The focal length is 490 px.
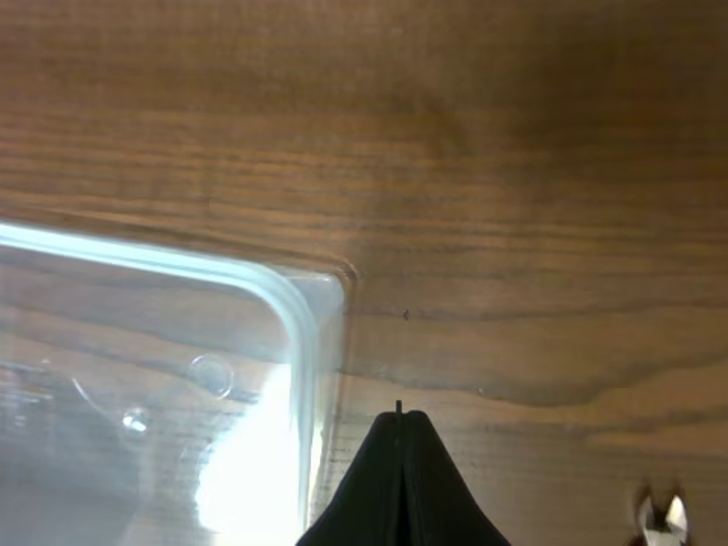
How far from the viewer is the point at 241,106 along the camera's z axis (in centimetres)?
21.1

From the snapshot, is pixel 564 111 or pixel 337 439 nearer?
pixel 564 111

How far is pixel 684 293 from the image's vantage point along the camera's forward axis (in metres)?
0.189

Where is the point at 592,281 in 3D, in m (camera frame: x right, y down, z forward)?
(0.093, 0.003, 0.195)

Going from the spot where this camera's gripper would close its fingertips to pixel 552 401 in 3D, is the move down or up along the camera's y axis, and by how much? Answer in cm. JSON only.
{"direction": "down", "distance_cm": 1.9}

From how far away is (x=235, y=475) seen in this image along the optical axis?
0.226 meters

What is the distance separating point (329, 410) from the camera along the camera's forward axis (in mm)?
216

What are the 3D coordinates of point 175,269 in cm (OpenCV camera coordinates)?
(-8.2, -0.2, 22.1)

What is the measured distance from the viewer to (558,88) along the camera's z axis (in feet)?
0.624

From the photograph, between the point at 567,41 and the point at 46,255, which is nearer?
the point at 567,41

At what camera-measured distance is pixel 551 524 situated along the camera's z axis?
8.10 inches

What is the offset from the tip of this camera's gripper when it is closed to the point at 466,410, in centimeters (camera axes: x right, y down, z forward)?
(3.7, 2.4, 11.2)

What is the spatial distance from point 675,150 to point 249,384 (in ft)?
0.664

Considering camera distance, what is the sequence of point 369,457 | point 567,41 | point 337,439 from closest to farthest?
point 369,457 → point 567,41 → point 337,439

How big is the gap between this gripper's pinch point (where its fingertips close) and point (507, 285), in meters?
0.121

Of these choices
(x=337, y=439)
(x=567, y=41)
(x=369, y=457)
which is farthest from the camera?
(x=337, y=439)

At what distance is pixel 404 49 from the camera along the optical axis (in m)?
0.198

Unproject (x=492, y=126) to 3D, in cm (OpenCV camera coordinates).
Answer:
(5.2, -5.9, 19.6)

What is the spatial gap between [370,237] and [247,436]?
104 mm

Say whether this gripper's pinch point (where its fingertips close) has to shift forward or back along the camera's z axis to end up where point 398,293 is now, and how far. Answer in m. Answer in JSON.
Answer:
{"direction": "forward", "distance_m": 0.113}

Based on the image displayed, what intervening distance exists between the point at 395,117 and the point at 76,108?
0.140 meters

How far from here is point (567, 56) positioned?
0.619 ft

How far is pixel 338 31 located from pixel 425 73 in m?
0.040

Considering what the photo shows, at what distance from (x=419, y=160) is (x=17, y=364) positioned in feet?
0.674

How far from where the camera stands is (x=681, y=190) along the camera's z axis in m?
0.186

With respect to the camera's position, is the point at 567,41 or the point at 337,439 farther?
the point at 337,439

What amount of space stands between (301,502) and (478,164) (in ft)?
0.546
